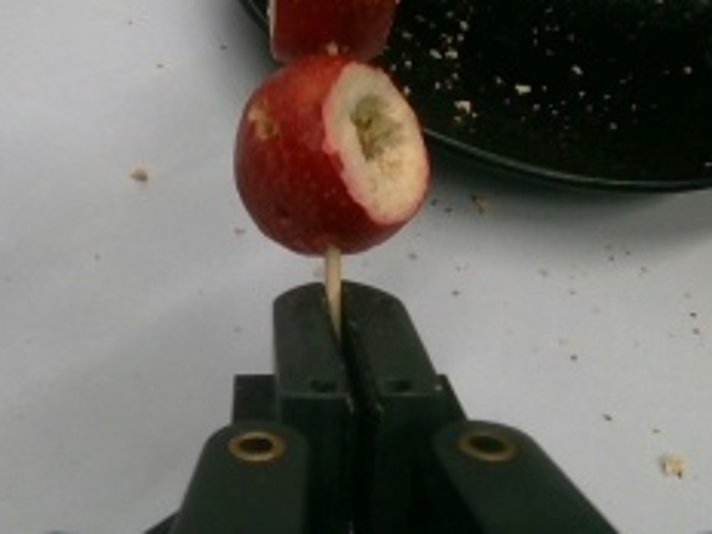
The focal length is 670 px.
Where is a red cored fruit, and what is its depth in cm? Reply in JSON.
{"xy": [332, 170], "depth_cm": 8.0}
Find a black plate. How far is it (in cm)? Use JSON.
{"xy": [606, 59], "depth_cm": 22.7}
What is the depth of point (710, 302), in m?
0.184
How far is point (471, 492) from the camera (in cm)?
6.3
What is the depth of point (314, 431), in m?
0.078
